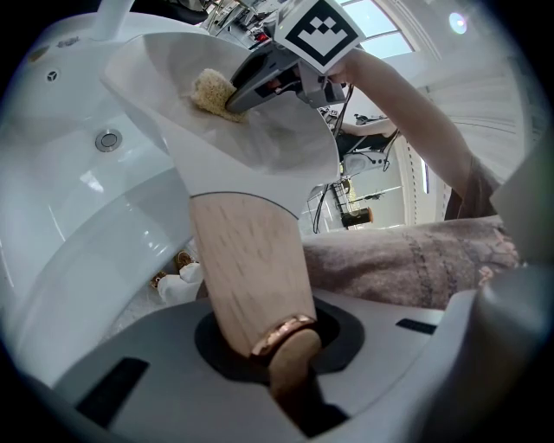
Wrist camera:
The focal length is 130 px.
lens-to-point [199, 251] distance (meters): 0.052
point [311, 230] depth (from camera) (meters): 2.441
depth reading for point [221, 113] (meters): 0.153
